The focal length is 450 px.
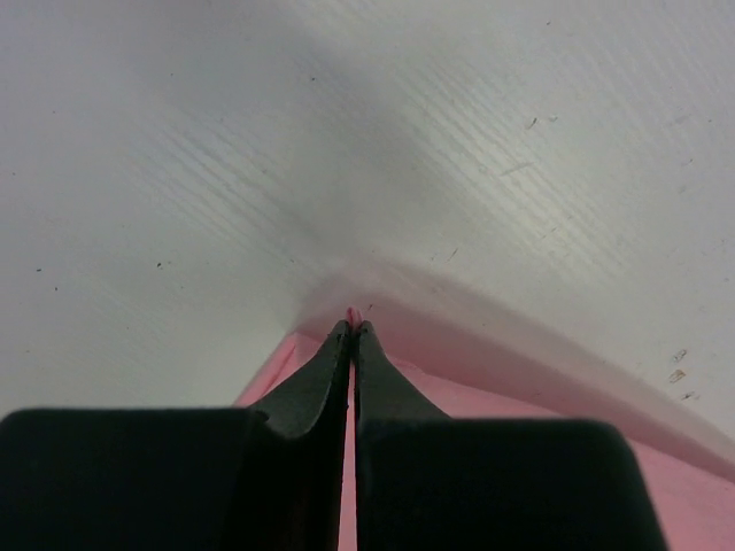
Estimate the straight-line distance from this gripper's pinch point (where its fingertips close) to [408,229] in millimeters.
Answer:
54

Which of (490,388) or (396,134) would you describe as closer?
(396,134)

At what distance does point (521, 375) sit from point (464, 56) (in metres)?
0.13

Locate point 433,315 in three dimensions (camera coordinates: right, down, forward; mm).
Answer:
(24, 15, 187)

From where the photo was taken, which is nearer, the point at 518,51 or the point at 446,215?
the point at 518,51

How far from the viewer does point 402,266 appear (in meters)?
0.18

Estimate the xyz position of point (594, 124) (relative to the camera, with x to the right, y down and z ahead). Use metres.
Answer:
(0.077, -0.054, 0.156)

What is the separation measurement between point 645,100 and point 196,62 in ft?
0.50

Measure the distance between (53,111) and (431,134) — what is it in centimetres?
13.1

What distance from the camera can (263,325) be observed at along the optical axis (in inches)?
7.43

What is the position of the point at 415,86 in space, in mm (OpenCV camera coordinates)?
(14, -65, 151)

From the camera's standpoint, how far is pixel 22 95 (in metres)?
0.15

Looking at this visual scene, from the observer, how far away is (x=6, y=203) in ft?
0.54

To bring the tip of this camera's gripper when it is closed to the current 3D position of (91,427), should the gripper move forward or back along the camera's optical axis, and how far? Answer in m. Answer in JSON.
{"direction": "back", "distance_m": 0.115}

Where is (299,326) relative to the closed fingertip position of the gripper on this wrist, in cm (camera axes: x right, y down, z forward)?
(-2.4, -0.4, 4.1)

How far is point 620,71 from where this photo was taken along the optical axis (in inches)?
5.83

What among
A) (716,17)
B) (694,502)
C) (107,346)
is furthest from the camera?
(694,502)

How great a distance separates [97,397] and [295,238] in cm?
12.4

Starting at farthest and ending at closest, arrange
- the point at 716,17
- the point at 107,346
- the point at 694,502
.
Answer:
the point at 694,502, the point at 107,346, the point at 716,17

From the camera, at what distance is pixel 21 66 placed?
0.15m

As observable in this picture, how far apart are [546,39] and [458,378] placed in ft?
0.45

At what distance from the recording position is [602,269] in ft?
0.59

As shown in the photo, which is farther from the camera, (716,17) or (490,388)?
(490,388)

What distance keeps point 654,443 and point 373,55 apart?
21.9 cm

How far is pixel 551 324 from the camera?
190mm

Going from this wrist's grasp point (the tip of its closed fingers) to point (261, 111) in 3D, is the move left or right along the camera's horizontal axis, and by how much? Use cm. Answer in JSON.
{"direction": "left", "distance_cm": 3.1}

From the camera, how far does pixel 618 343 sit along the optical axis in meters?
0.19
